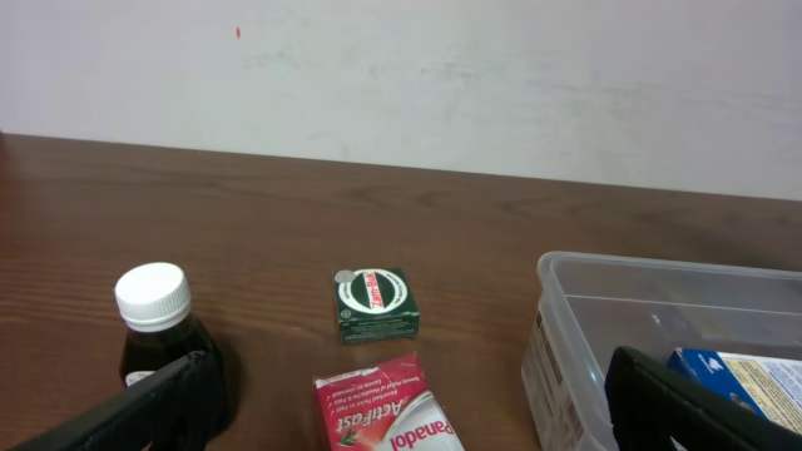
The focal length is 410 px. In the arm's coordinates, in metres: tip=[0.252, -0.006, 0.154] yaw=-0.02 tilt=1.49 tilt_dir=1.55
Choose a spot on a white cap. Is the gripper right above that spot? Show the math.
White cap: at (152, 290)
Spot straight below the gripper: below the picture
Offset right in the picture ≈ -0.113 m
Offset up in the picture ≈ 0.084 m
Picture right, in the arm's axes = (cos(yaw), sin(yaw)) = (cos(-0.02), sin(-0.02)) = (1.000, -0.020)
Picture up, in the arm's axes = (-sin(yaw), cos(yaw)) = (0.020, 1.000)
Move = offset right × picture right + offset up × picture up = -0.113 × (1.000, -0.020) + 0.084 × (0.020, 1.000) = (-0.111, 0.086) m
New position = tip + move = (0.252, -0.006) + (-0.111, 0.086) = (0.141, 0.080) m
Length of the move = √((-0.111)² + 0.086²) = 0.140 m
Lined up (within 0.02 m)? 0.140 ≥ 0.02, so no
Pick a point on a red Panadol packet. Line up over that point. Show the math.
Red Panadol packet: at (377, 405)
Spot straight below the gripper: below the picture
Offset right in the picture ≈ 0.001 m
Offset up in the picture ≈ 0.084 m
Picture right, in the arm's axes = (cos(yaw), sin(yaw)) = (cos(-0.02), sin(-0.02)) = (1.000, -0.020)
Picture up, in the arm's axes = (-sin(yaw), cos(yaw)) = (0.020, 1.000)
Move = offset right × picture right + offset up × picture up = 0.001 × (1.000, -0.020) + 0.084 × (0.020, 1.000) = (0.003, 0.084) m
New position = tip + move = (0.252, -0.006) + (0.003, 0.084) = (0.255, 0.078) m
Length of the move = √(0.003² + 0.084²) = 0.084 m
Already lined up (within 0.02 m)? 0.084 ≥ 0.02, so no
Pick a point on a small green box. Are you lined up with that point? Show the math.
Small green box: at (377, 307)
Spot straight below the gripper: below the picture
Offset right in the picture ≈ -0.004 m
Offset up in the picture ≈ 0.178 m
Picture right, in the arm's axes = (cos(yaw), sin(yaw)) = (cos(-0.02), sin(-0.02)) = (1.000, -0.020)
Picture up, in the arm's axes = (-sin(yaw), cos(yaw)) = (0.020, 1.000)
Move = offset right × picture right + offset up × picture up = -0.004 × (1.000, -0.020) + 0.178 × (0.020, 1.000) = (0.000, 0.178) m
New position = tip + move = (0.252, -0.006) + (0.000, 0.178) = (0.252, 0.172) m
Length of the move = √(0.000² + 0.178²) = 0.178 m
Lined up (within 0.02 m)? 0.178 ≥ 0.02, so no
